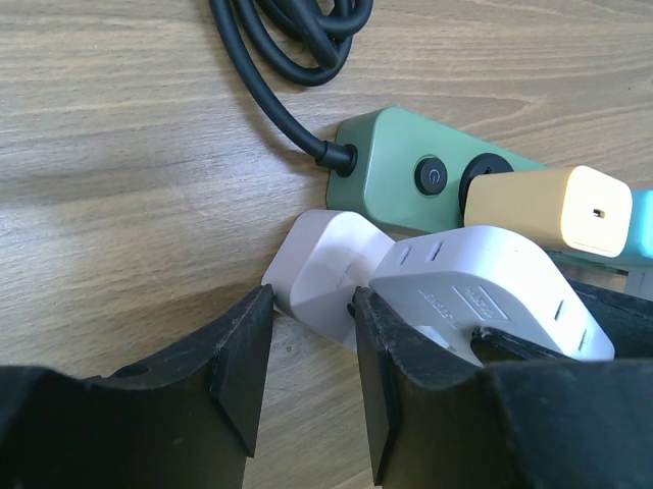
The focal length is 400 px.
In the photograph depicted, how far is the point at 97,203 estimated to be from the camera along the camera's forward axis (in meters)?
0.133

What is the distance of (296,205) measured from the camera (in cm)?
16.6

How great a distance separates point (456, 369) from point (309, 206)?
109mm

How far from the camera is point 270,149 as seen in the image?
6.26 inches

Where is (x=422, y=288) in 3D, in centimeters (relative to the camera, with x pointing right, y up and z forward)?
(2.8, -1.2, 12.1)

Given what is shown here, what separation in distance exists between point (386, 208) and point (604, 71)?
0.219 metres

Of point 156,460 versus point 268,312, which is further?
point 268,312

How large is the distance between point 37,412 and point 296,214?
0.446ft

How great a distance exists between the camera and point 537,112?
233 mm

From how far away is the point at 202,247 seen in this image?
15.0 centimetres

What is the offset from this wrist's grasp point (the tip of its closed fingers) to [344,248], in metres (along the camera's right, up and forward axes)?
(0.011, 0.017, -0.005)

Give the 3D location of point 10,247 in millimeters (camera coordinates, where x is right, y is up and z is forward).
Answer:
(-99, 1, 123)

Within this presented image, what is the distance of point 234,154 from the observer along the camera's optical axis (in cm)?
15.2

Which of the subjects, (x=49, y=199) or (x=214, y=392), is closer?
(x=214, y=392)

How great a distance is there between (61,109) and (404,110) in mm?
118

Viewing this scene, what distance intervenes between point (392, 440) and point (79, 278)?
11.7cm

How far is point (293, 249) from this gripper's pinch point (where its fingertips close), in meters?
0.018

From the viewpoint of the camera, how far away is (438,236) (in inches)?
4.68

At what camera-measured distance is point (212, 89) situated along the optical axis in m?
0.147

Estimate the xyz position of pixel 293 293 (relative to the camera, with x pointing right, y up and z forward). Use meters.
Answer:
(-0.012, -0.015, 0.138)

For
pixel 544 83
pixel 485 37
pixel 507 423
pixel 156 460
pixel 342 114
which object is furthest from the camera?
pixel 544 83

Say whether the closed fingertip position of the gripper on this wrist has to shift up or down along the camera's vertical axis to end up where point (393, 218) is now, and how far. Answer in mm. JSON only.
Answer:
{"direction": "up", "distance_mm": 29}

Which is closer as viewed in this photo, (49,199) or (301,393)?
(49,199)

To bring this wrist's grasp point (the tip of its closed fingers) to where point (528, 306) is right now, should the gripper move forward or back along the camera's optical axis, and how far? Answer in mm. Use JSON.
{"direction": "back", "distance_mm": 56}

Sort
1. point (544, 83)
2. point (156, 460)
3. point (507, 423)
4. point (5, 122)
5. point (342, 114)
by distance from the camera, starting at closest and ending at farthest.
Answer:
1. point (507, 423)
2. point (156, 460)
3. point (5, 122)
4. point (342, 114)
5. point (544, 83)

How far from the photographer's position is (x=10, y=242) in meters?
0.122

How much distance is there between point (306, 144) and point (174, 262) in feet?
0.214
